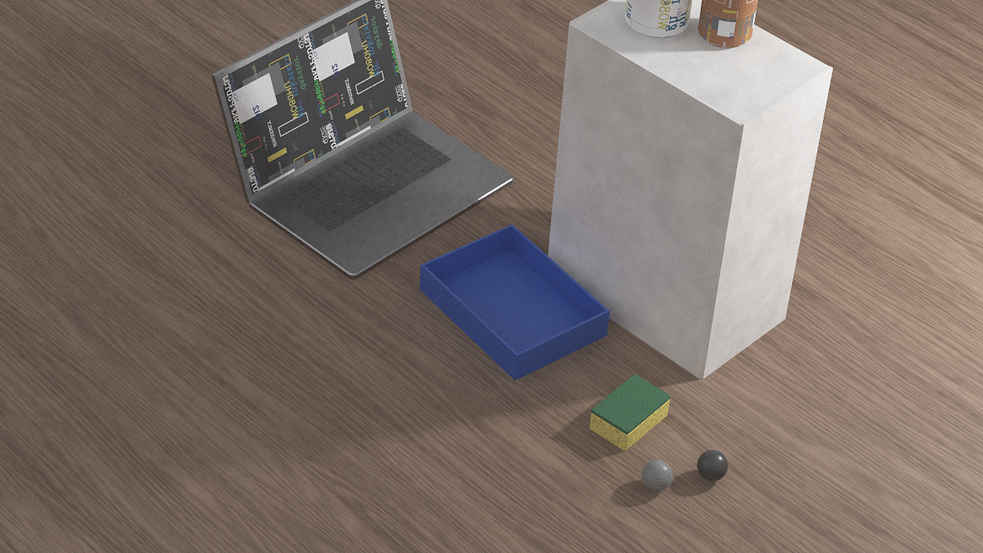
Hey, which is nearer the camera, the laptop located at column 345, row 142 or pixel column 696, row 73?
pixel column 696, row 73
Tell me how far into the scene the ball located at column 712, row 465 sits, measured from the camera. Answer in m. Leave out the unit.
3.00
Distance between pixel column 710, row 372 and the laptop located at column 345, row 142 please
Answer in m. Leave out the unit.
0.73
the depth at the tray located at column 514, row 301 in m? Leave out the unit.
3.28
